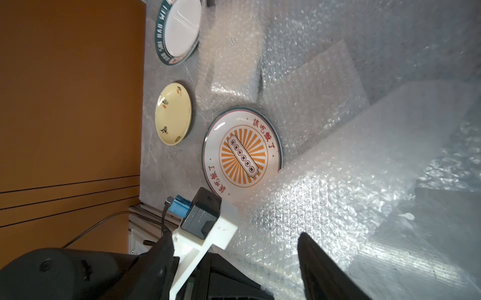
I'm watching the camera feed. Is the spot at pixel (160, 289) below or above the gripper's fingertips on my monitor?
Below.
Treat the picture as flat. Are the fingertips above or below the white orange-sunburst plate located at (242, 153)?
Below.
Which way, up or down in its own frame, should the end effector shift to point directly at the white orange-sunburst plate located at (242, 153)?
Down.
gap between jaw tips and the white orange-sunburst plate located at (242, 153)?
Roughly 248 mm.
